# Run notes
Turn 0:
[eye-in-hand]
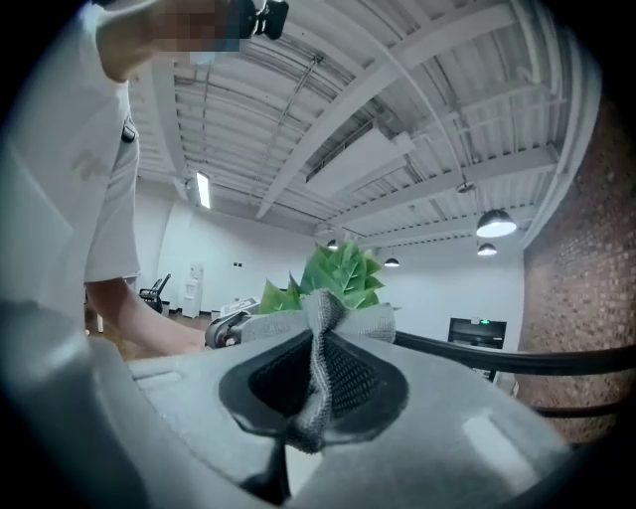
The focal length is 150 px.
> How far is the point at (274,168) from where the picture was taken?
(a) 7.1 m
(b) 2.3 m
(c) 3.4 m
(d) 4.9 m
b
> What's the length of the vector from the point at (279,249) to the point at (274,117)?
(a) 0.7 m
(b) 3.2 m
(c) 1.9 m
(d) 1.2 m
b
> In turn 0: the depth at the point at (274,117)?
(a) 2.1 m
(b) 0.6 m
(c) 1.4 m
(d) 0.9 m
c
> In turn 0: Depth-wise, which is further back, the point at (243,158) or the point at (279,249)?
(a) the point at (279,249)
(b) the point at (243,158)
a
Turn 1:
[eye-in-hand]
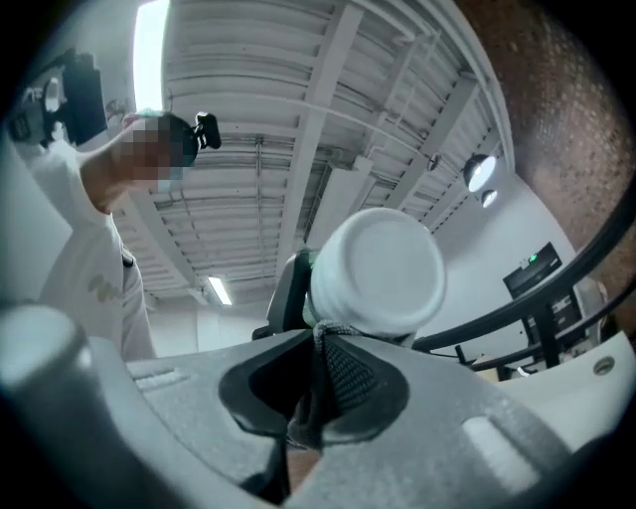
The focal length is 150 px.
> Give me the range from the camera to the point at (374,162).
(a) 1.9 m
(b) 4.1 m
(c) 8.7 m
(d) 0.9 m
a
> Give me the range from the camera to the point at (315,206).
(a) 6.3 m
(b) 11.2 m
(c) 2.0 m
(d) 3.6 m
c
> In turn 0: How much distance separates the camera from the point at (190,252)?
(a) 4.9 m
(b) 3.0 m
b
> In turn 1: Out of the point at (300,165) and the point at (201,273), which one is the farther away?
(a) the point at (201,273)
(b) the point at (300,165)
a
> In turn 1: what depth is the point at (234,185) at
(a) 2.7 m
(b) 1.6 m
b
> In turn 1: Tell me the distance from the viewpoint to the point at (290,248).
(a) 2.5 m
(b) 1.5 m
a
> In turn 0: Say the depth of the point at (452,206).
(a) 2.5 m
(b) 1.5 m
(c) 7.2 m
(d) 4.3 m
a
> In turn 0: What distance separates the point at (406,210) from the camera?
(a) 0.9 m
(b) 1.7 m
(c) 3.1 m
c
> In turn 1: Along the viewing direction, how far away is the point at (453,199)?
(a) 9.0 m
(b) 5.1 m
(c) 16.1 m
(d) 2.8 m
d
